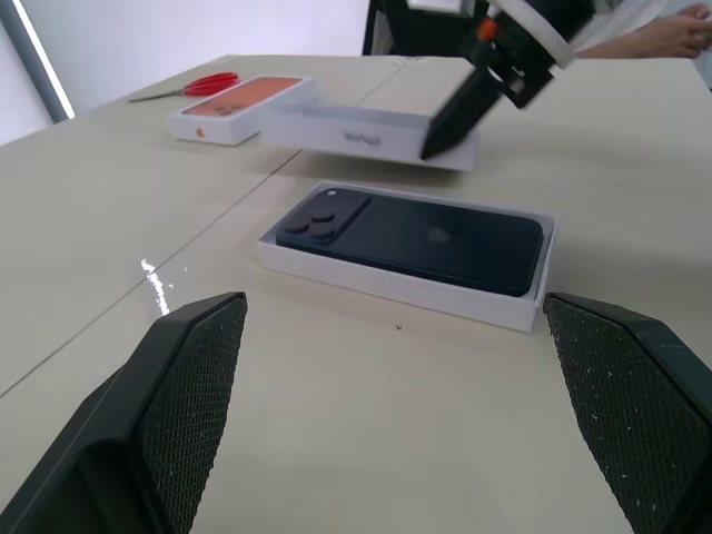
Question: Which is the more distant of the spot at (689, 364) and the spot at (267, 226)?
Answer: spot at (267, 226)

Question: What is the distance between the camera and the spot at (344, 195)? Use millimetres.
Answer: 318

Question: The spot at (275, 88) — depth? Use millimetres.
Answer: 548

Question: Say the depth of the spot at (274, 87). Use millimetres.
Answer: 553

